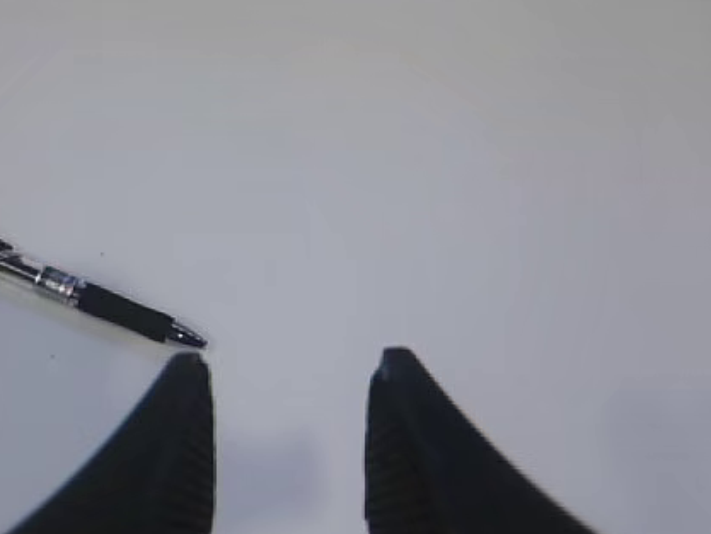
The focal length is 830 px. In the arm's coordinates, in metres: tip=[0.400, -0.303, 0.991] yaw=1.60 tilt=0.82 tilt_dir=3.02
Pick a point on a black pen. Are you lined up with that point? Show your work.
Black pen: pixel (36, 275)
Where the gripper would land, going straight down: (187, 475)
Offset right in the picture ~ -0.062 m
Offset up in the picture ~ 0.077 m
Picture right, in the arm's axes = (cos(yaw), sin(yaw)) = (cos(1.60), sin(1.60)) = (-0.029, 1.000)
Picture up, in the arm's axes = (-sin(yaw), cos(yaw)) = (-1.000, -0.029)
Move = offset right * picture right + offset up * picture up = -0.062 * (-0.029, 1.000) + 0.077 * (-1.000, -0.029) = (-0.075, -0.064) m
Goal = tip + move = (0.400, -0.303) + (-0.075, -0.064) = (0.325, -0.367) m
Distance to move = sqrt((-0.075)**2 + (-0.064)**2) = 0.099 m
Lined up (within 0.02 m)? 0.099 >= 0.02, so no
